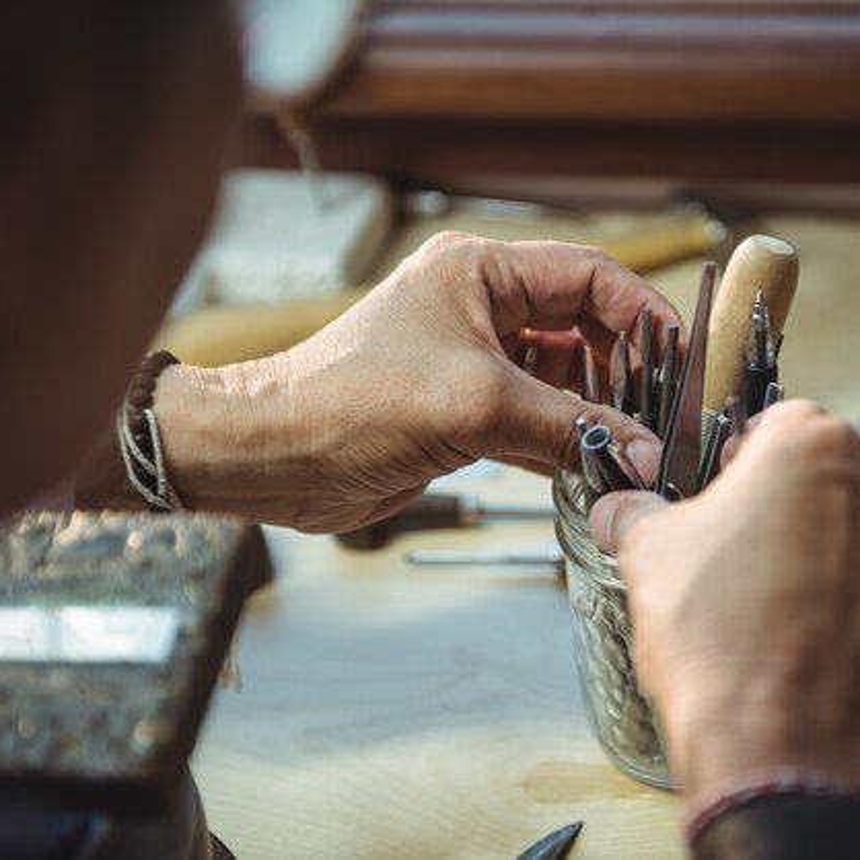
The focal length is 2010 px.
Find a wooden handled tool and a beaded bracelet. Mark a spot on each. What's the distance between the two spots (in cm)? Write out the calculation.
Wooden handled tool: pixel (315, 311), depth ≈ 95.6 cm
Beaded bracelet: pixel (756, 793), depth ≈ 58.1 cm
Offset in the image plane ≈ 24.3 cm
Depth offset = 95.6 - 58.1 = 37.5 cm
Distance = sqrt(offset in the image plane^2 + depth offset^2) = sqrt(24.3^2 + 37.5^2) = 44.7 cm
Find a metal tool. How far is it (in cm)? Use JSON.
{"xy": [690, 400], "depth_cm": 66.5}
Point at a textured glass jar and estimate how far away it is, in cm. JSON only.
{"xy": [605, 642], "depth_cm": 70.8}
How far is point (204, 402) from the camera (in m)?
0.760
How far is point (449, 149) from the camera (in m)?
1.136
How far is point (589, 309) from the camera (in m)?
0.785
